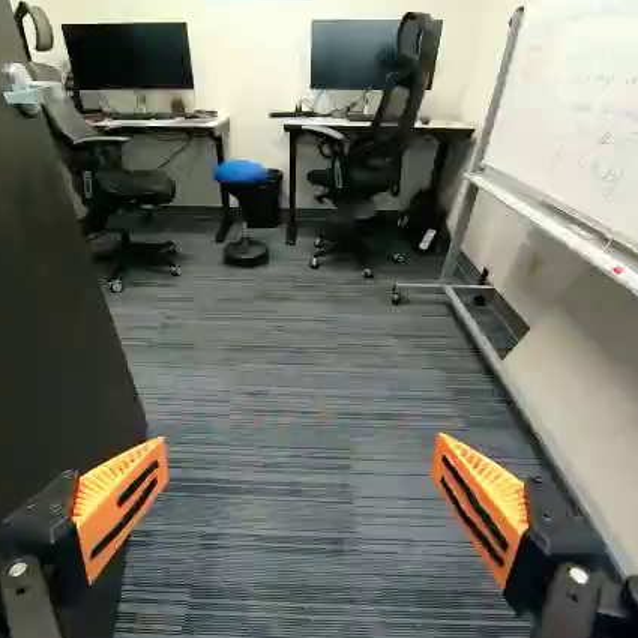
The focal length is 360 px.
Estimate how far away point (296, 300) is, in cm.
208.8
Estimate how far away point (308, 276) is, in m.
2.32
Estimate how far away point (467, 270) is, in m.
2.29
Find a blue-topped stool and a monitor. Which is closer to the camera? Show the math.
Blue-topped stool: at (249, 182), depth ≈ 210.4 cm
Monitor: at (135, 56), depth ≈ 237.0 cm
Depths: 210.4 < 237.0
Closer: blue-topped stool
